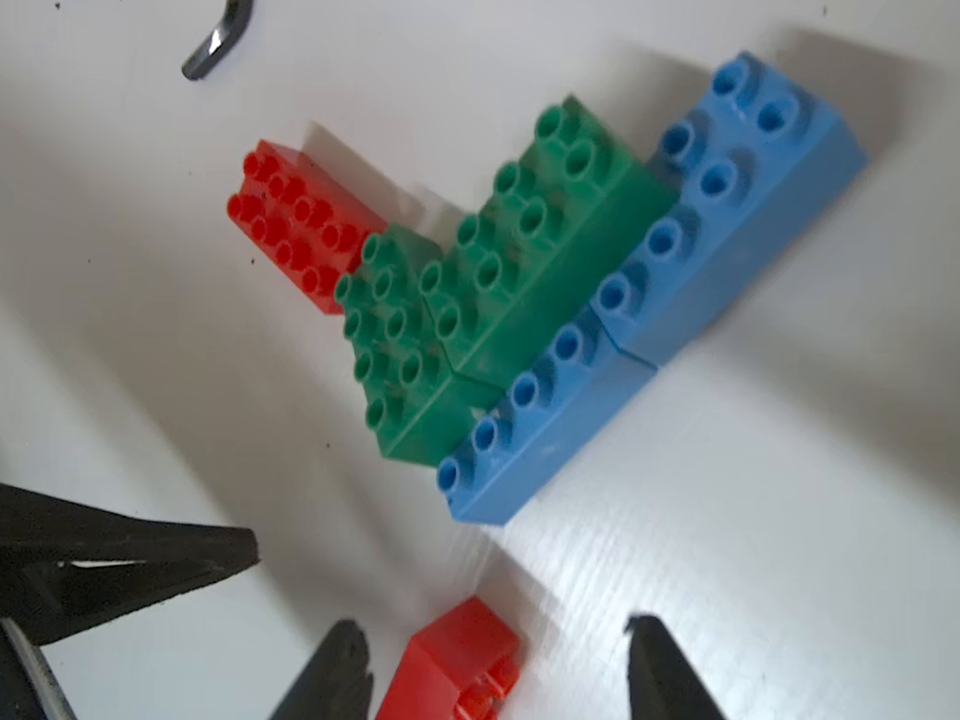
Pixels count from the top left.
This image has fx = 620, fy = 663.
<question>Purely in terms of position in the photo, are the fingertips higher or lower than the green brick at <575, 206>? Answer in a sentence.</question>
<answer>The fingertips are lower in the photo.</answer>
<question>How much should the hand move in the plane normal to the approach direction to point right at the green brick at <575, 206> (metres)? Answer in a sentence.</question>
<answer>The sideways and vertical offset from the gripper's axis to the green brick at <575, 206> is 0.019 metres right and 0.045 metres up.</answer>
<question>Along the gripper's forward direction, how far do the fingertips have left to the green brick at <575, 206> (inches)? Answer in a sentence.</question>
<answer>The forward distance from the fingertips along the approach axis to the green brick at <575, 206> is 2.7 inches.</answer>
